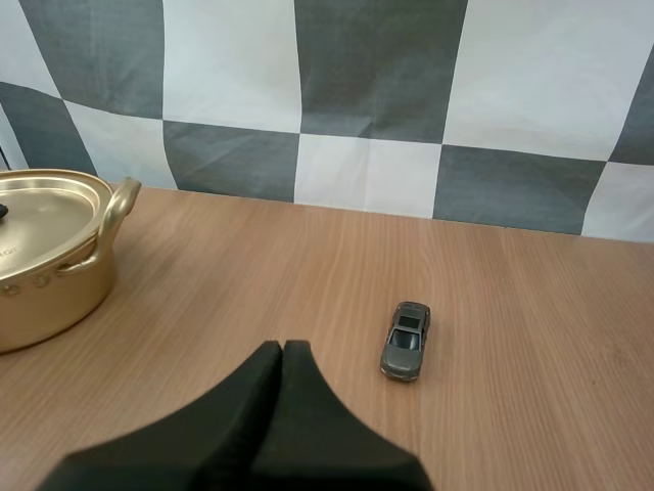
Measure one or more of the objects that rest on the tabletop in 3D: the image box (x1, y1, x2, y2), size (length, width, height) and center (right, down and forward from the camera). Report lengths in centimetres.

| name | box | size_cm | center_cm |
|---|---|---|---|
| gray toy car | [380, 302, 430, 382] | [5.7, 2.5, 2.3] | [5.5, 6.7, 27.3] |

